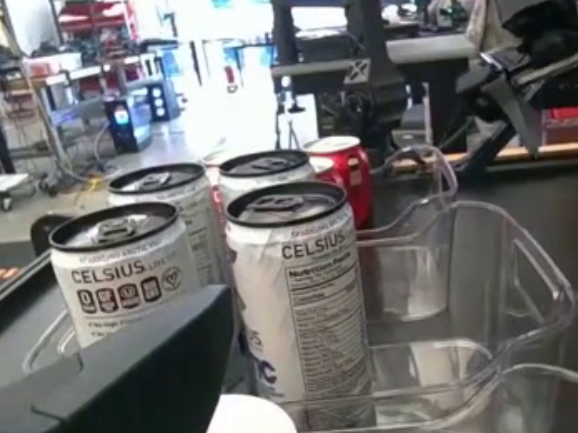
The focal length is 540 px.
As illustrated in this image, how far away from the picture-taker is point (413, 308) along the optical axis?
433 millimetres

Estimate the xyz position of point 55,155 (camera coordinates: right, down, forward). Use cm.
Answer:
(-171.2, -45.6, 432.2)

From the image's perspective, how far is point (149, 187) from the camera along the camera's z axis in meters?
0.32

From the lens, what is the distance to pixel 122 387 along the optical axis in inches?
2.74

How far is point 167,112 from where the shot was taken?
15.795ft

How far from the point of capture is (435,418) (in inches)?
12.40

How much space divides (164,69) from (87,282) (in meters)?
4.83

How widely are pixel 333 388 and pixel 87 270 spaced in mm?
121

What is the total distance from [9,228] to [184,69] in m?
1.98

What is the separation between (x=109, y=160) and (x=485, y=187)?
3.96m

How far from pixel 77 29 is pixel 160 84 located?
72.7 cm

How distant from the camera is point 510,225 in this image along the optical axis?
12.84 inches

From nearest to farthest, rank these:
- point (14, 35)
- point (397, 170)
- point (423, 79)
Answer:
point (397, 170) → point (423, 79) → point (14, 35)

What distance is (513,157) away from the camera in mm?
853

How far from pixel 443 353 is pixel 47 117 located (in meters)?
4.45

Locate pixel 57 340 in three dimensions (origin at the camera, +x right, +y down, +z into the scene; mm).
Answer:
(-196, 107, 499)

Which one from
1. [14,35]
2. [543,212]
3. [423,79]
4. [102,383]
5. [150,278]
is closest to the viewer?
[102,383]

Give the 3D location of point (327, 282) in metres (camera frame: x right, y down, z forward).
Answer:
(0.018, 0.029, 0.239)

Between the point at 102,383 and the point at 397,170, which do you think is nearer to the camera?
the point at 102,383

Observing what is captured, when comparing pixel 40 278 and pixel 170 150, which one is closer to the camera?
pixel 40 278

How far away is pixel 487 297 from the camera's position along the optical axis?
0.40m

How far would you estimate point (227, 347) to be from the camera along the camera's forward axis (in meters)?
0.10

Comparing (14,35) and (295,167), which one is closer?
(295,167)
